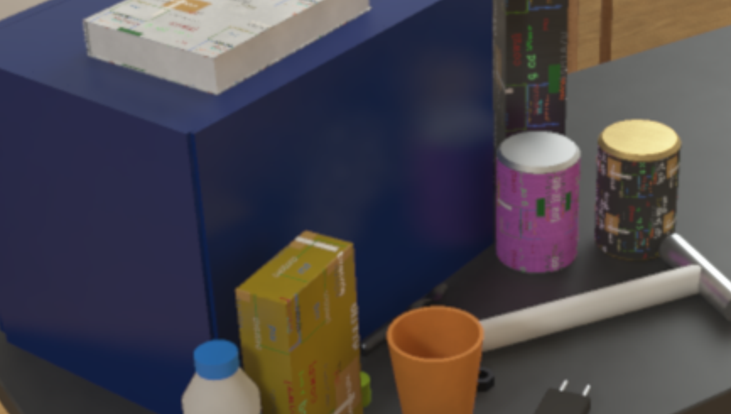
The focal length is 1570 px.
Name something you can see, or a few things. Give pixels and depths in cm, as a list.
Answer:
- cup (436, 384): 115.6 cm
- book (227, 17): 117.6 cm

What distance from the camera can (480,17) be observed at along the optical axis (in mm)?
1321

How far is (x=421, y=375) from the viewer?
115.4 cm

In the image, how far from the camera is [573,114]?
1.672 meters

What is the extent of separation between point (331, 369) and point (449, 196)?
25.9 centimetres

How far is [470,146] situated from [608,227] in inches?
5.92

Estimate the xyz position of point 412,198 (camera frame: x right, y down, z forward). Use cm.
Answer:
(4.0, -0.7, 131.8)

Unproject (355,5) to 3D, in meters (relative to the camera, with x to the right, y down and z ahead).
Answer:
(-0.008, -0.158, 1.239)

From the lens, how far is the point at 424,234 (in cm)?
134.8

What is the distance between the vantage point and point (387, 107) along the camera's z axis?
1.250 m

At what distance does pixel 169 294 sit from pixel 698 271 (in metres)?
0.467

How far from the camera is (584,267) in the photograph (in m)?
1.405

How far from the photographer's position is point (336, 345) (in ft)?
3.809

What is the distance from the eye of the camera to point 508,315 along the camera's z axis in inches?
51.15
